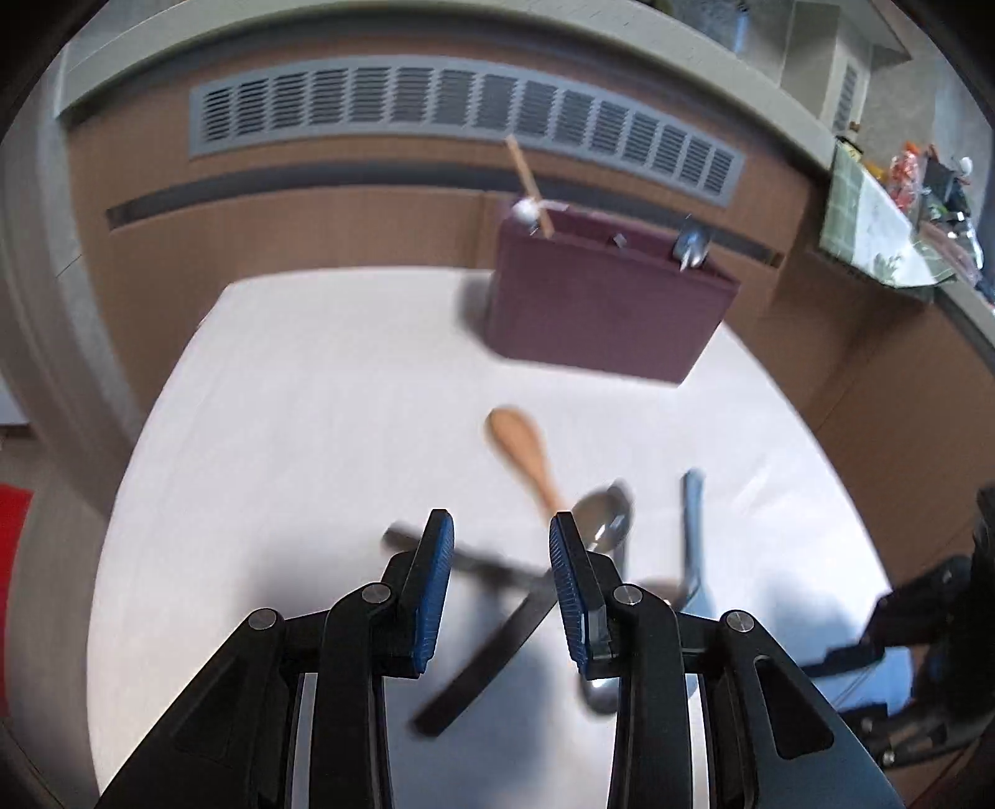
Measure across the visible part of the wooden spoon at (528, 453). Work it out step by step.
Actual size ≈ 7.2 cm
Edges: (496, 408), (563, 501)
Size in the image = √((563 − 496)² + (501 − 408)²) = 115 px
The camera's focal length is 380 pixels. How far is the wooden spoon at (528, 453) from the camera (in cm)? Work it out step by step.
Depth = focal length × actual size ÷ size in the image = 380 × 7.2 ÷ 115 = 23.8 cm
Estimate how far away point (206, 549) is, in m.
0.146
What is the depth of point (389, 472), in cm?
20.4
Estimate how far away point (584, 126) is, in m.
0.279
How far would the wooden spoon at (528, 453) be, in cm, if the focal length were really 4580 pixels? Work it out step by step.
Depth = focal length × actual size ÷ size in the image = 4580 × 7.2 ÷ 115 = 286.7 cm
